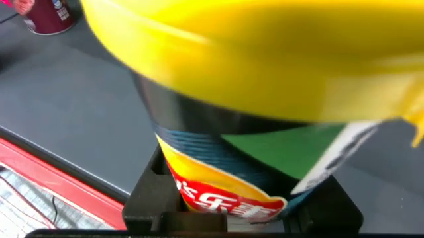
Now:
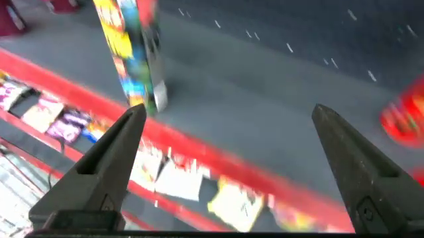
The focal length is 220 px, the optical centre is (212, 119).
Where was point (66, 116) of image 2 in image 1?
hidden
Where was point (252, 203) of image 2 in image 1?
out of view
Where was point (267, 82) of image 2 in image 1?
[379, 151]
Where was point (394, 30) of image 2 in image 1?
out of view
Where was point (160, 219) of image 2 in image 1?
out of view
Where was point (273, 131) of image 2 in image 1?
out of view
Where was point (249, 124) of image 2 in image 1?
out of view
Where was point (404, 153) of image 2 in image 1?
out of view
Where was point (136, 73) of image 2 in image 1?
out of view
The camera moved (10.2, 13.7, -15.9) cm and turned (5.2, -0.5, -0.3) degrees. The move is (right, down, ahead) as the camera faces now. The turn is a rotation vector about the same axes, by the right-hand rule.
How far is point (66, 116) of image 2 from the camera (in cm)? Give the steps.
In image 1: hidden, so can't triangulate
Depth by eye ≈ 79.5 cm
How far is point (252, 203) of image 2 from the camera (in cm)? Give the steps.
In image 1: out of view, so can't triangulate
Depth by eye ≈ 66.9 cm
